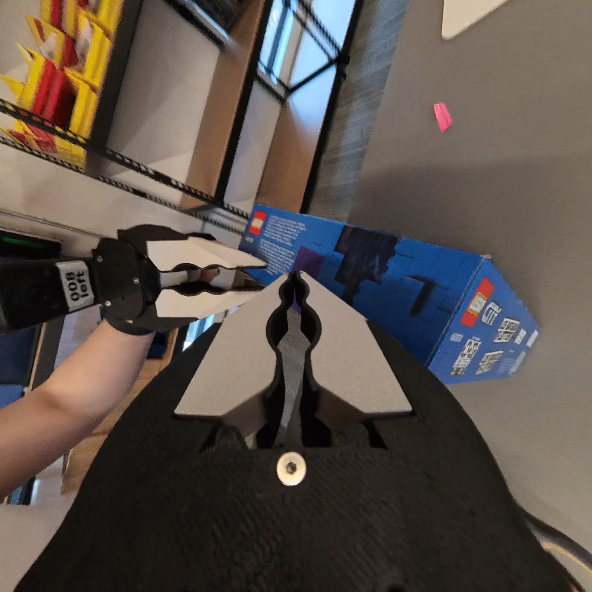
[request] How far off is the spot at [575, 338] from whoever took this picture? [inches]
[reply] 10 in
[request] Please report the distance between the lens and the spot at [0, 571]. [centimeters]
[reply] 21 cm
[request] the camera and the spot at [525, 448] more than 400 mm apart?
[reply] no
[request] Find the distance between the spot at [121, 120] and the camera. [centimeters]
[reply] 150 cm
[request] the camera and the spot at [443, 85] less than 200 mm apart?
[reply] no
